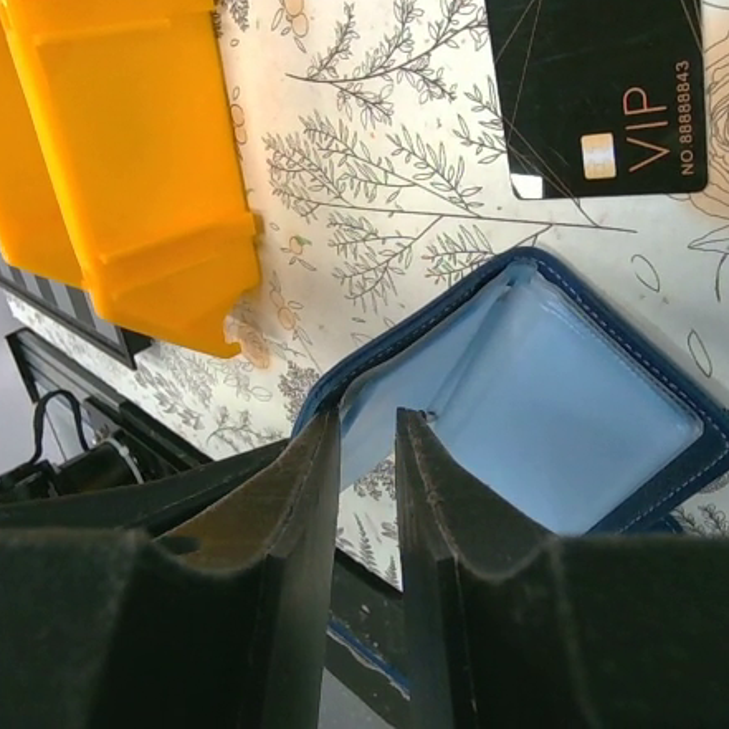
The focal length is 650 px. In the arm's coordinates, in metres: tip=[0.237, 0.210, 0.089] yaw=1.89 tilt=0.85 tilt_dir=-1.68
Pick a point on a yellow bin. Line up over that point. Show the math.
Yellow bin: pixel (71, 47)
Going straight down, the gripper lands at: (535, 321)
Offset right in the image ≈ -0.149 m
Offset up in the image ≈ 0.066 m
Image right, in the arm's axes = (cos(yaw), sin(yaw)) = (cos(1.89), sin(1.89)) = (-0.314, 0.949)
Image up, in the arm's axes = (-sin(yaw), cos(yaw)) = (-0.949, -0.314)
Move = offset right * image right + offset up * image up = -0.149 * (-0.314, 0.949) + 0.066 * (-0.949, -0.314) = (-0.016, -0.162) m
New position = tip + move = (0.237, 0.210) + (-0.016, -0.162) = (0.221, 0.048) m
Length of the move = sqrt((-0.016)^2 + (-0.162)^2) = 0.163 m
Lined up to begin with (within 0.02 m)? 0.163 >= 0.02, so no
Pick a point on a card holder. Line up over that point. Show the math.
Card holder: pixel (557, 405)
Going straight down, the gripper lands at: (535, 321)
Offset right in the image ≈ 0.012 m
Offset up in the image ≈ -0.024 m
Image right, in the arm's axes = (cos(yaw), sin(yaw)) = (cos(1.89), sin(1.89)) = (-0.314, 0.949)
Image up, in the arm's axes = (-sin(yaw), cos(yaw)) = (-0.949, -0.314)
Move = offset right * image right + offset up * image up = 0.012 * (-0.314, 0.949) + (-0.024) * (-0.949, -0.314) = (0.019, 0.019) m
New position = tip + move = (0.237, 0.210) + (0.019, 0.019) = (0.256, 0.229) m
Length of the move = sqrt(0.019^2 + 0.019^2) = 0.027 m
Lined up to begin with (within 0.02 m)? 0.027 >= 0.02, so no
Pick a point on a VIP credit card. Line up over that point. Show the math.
VIP credit card: pixel (594, 14)
Going straight down, the gripper lands at: (535, 321)
Offset right in the image ≈ 0.000 m
Offset up in the image ≈ 0.081 m
Image right, in the arm's axes = (cos(yaw), sin(yaw)) = (cos(1.89), sin(1.89)) = (-0.314, 0.949)
Image up, in the arm's axes = (-sin(yaw), cos(yaw)) = (-0.949, -0.314)
Move = offset right * image right + offset up * image up = 0.000 * (-0.314, 0.949) + 0.081 * (-0.949, -0.314) = (-0.077, -0.025) m
New position = tip + move = (0.237, 0.210) + (-0.077, -0.025) = (0.160, 0.185) m
Length of the move = sqrt((-0.077)^2 + (-0.025)^2) = 0.081 m
Lined up to begin with (within 0.02 m)? 0.081 >= 0.02, so no
